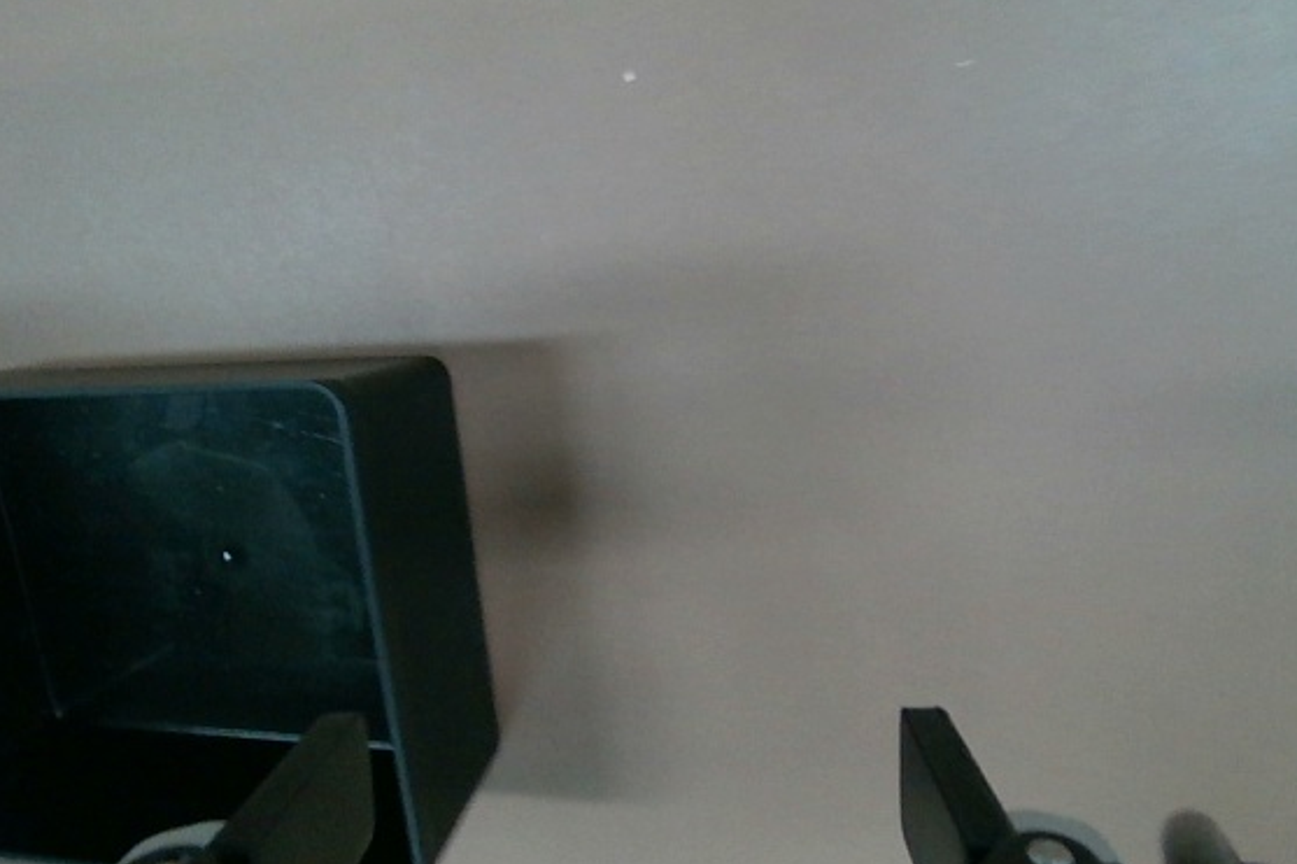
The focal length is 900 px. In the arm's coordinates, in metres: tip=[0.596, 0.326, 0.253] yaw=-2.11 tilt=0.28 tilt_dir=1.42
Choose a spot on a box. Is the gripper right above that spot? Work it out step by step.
Box: at (422, 606)
Spot straight below the gripper: (811, 406)
Gap right in the image ≈ -0.157 m
Gap up in the image ≈ -0.078 m
Image right, in the arm's axes = (cos(yaw), sin(yaw)) = (cos(-2.11), sin(-2.11)) = (-0.513, -0.858)
Image up, in the arm's axes = (-sin(yaw), cos(yaw)) = (0.858, -0.513)
Move = gap right · image right + gap up · image up = -0.157 · (-0.513, -0.858) + (-0.078) · (0.858, -0.513) = (0.014, 0.175) m
Target = tip + move = (0.596, 0.326) + (0.014, 0.175) = (0.610, 0.501) m
Length of the move = √(0.014² + 0.175²) = 0.176 m
Lined up (within 0.02 m)? 0.176 ≥ 0.02, so no
